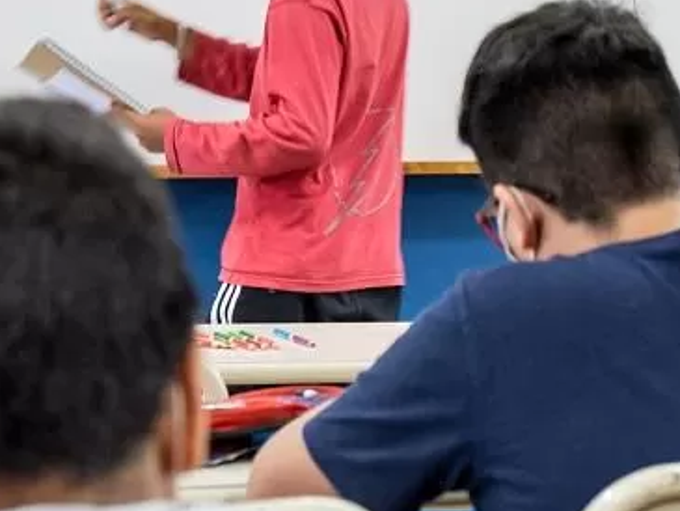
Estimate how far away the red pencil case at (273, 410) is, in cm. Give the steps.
Edge pixels: (205, 410), (341, 391)
Actual size ≈ 14.4 cm
Size in the image = √((341 - 205)² + (410 - 391)²) = 137 px
Focal length ≈ 1870 px
Distance = focal length · actual size / size in the image = 1870 · 14.4 / 137 = 196.6 cm
